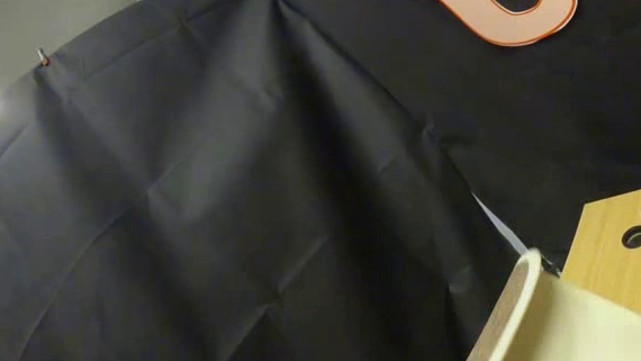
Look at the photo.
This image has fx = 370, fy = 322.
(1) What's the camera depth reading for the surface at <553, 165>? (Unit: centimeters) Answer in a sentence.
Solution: The surface at <553, 165> sits about 74 cm away.
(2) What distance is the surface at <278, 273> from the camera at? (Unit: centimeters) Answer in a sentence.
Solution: Its depth is about 70 cm.
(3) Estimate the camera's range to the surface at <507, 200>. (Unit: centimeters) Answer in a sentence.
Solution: That's 92 cm.
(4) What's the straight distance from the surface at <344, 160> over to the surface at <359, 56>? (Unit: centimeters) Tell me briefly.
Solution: 34 cm
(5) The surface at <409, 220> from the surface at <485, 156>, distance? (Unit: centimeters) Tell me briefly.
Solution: Around 28 cm, point to point.
